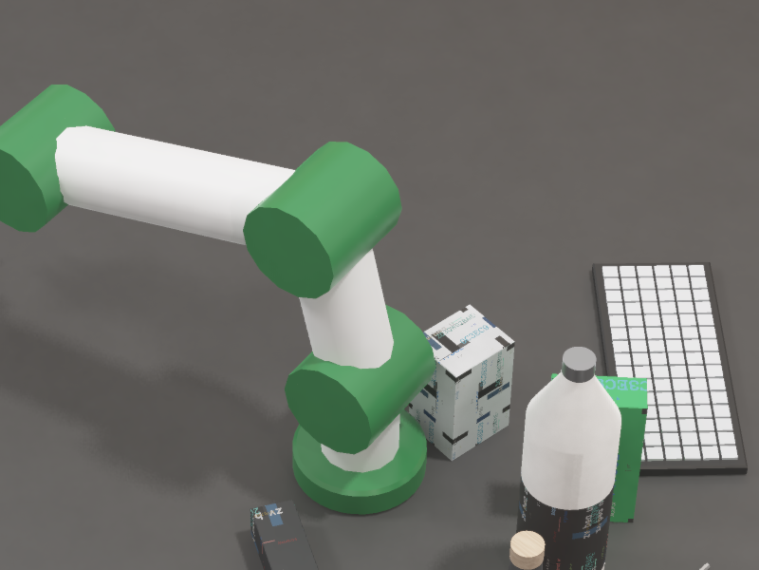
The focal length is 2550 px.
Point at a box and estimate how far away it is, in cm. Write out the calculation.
Pixel: (465, 383)
Edges: (455, 458), (466, 306)
Size in the image = √((466 - 455)² + (458 - 306)²) = 152 px
Actual size ≈ 15.7 cm
Depth = focal length · actual size / size in the image = 2550 · 15.7 / 152 = 263.4 cm
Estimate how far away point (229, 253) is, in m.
2.822
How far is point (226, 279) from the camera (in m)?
2.792
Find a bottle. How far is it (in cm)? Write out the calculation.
Pixel: (570, 465)
Edges: (523, 455), (616, 462)
Size in the image = √((616 - 523)² + (462 - 455)²) = 93 px
Actual size ≈ 8.5 cm
Depth = focal length · actual size / size in the image = 2550 · 8.5 / 93 = 233.1 cm
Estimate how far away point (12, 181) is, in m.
2.484
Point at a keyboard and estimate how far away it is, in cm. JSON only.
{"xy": [676, 362], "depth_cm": 268.9}
